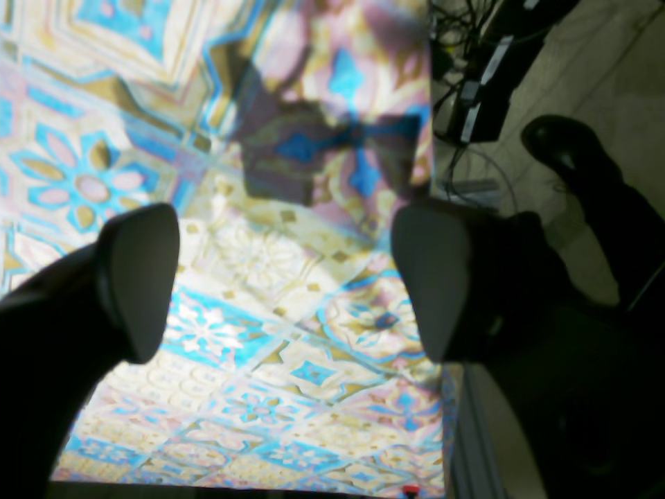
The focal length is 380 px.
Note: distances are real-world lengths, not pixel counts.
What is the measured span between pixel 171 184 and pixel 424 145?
0.117 meters

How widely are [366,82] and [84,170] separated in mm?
137

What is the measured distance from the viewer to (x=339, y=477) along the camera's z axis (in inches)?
18.60

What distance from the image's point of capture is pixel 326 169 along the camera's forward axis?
0.543 feet

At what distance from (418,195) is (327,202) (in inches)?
1.65

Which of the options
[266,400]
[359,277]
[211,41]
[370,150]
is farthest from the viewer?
[266,400]

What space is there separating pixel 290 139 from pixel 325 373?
7.81 inches

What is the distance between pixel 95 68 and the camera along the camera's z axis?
139 mm

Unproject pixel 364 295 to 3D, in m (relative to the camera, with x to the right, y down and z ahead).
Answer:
(0.018, 0.027, 0.224)

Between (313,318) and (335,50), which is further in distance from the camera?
(313,318)

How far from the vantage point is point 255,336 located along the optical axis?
0.865ft

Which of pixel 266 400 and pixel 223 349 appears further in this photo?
pixel 266 400

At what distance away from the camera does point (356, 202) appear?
0.582 feet

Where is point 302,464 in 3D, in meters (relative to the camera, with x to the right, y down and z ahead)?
(-0.037, 0.261, 0.450)

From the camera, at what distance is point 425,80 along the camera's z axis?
0.138m

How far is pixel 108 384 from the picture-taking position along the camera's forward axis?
0.334 meters

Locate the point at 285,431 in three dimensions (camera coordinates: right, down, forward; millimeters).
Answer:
(-49, 187, 381)

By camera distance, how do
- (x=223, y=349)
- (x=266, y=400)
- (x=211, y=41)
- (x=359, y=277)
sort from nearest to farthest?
(x=211, y=41)
(x=359, y=277)
(x=223, y=349)
(x=266, y=400)

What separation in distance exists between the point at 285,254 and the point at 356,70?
0.101 meters

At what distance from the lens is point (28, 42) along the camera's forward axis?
13.3 centimetres

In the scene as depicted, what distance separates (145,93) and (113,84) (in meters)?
0.012

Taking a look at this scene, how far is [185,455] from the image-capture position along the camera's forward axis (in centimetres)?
46.2
